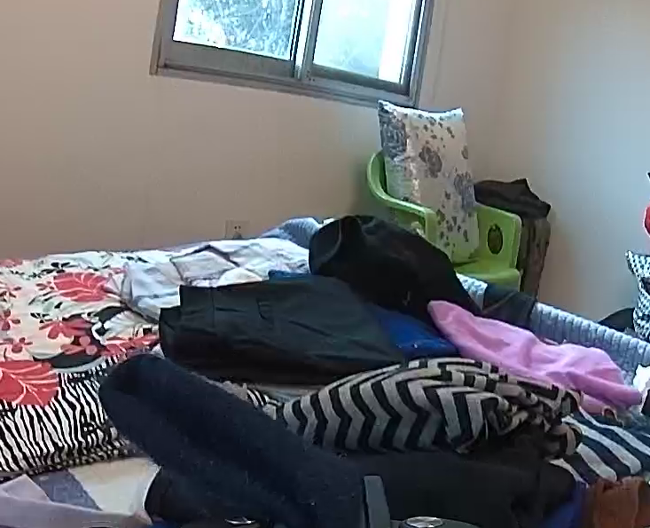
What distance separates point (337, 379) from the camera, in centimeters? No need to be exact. 73 centimeters
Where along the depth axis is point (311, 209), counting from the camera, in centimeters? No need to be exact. 230 centimeters
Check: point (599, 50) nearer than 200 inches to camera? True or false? true
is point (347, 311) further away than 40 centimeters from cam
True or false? true
